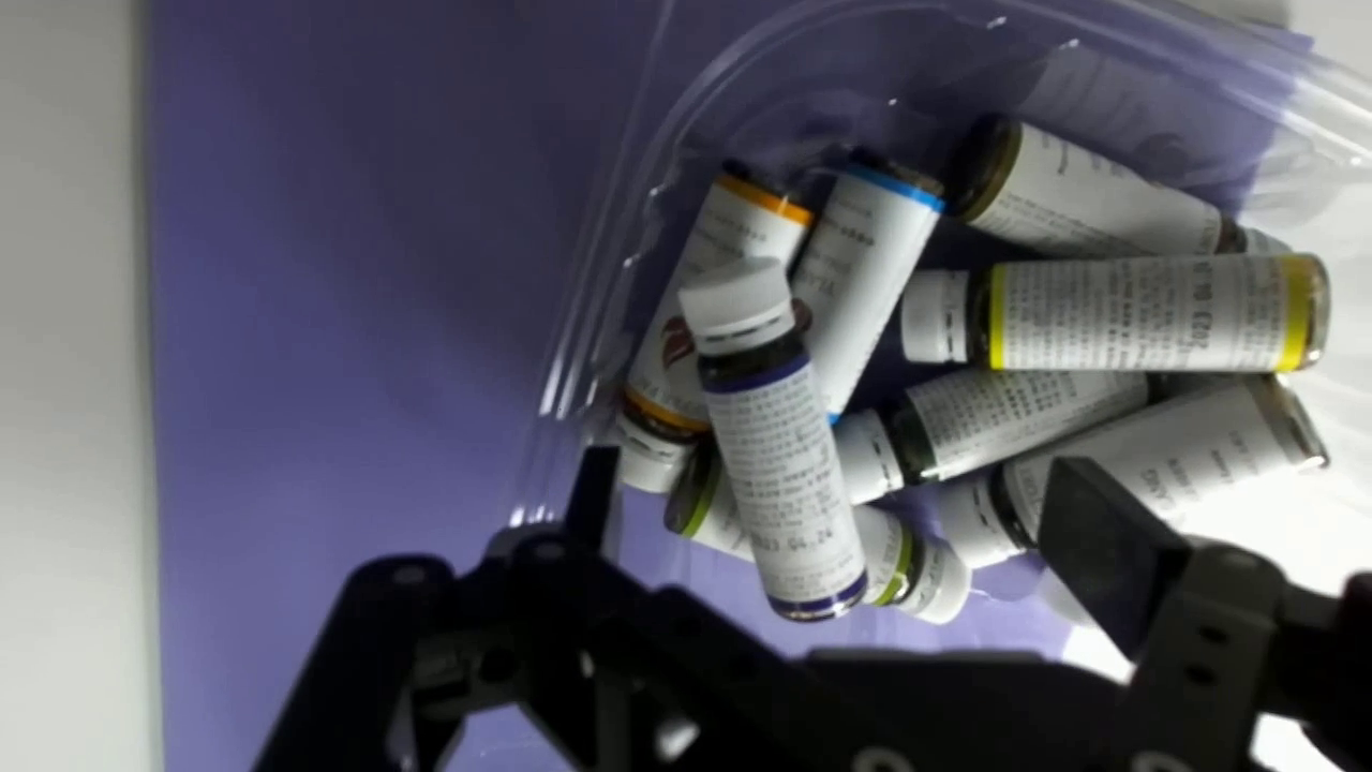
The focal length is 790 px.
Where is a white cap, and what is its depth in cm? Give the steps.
Location: (936, 291)
Opposite edges: (933, 362), (935, 270)
Span in the image = sqrt((935 - 933)^2 + (362 - 270)^2) = 92 px
Actual span: about 2.1 cm
Depth = focal length * actual span / span in the image = 790 * 2.1 / 92 = 18.0 cm
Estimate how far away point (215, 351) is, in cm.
19.8
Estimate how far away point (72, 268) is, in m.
0.192
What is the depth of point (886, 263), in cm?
16.8
